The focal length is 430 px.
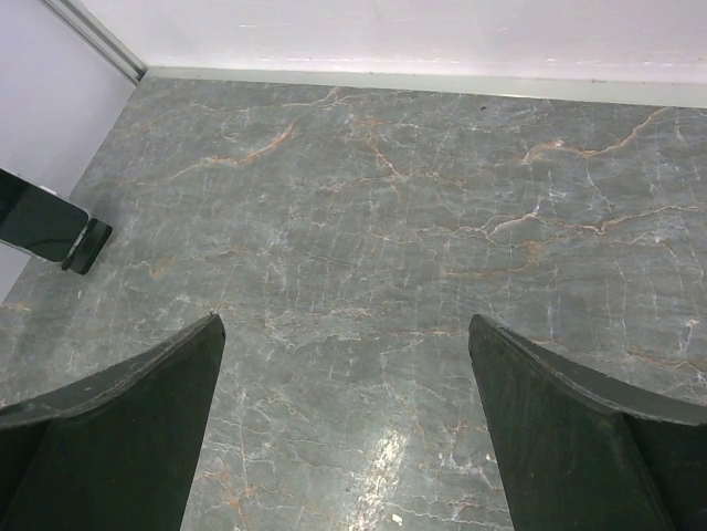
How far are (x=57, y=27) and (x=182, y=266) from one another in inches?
17.69

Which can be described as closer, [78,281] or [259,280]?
[259,280]

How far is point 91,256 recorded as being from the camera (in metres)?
0.53

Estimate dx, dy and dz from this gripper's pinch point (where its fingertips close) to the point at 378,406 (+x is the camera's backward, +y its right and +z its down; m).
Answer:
(-0.174, 0.022, 0.084)

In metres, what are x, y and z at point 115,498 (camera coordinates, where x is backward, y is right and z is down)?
(-0.081, -0.045, 0.044)

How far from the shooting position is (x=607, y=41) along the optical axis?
332 mm

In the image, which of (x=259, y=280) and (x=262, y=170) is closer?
(x=259, y=280)

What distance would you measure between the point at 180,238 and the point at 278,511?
303 millimetres

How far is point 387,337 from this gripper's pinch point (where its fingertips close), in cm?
19.8

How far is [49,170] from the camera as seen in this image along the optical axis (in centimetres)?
66.2

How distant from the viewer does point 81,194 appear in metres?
0.61

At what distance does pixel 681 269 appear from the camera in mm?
277

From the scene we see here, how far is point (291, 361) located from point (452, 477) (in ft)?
0.51

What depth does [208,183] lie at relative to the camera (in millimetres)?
502

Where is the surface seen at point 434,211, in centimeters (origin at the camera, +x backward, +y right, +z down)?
(-36.7, 7.1, -4.6)

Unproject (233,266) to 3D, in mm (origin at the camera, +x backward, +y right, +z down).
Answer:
(-436, -119, 0)

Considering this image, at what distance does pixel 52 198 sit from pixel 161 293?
181 millimetres

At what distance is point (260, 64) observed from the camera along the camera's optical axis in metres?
0.56

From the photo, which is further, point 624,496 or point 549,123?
point 549,123

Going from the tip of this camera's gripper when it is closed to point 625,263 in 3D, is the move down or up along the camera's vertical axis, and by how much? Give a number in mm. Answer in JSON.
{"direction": "up", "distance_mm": 23}

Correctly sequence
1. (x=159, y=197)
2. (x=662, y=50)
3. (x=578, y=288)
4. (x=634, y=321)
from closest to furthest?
(x=634, y=321) < (x=578, y=288) < (x=662, y=50) < (x=159, y=197)

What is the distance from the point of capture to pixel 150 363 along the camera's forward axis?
10.2 centimetres

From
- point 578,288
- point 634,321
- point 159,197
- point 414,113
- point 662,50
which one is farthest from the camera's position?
point 159,197

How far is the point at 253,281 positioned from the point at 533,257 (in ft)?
0.82

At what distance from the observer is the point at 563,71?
0.37 meters

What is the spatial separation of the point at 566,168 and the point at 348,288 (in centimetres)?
19.8

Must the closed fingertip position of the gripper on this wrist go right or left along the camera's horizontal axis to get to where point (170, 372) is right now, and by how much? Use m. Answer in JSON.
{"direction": "left", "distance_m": 0.043}
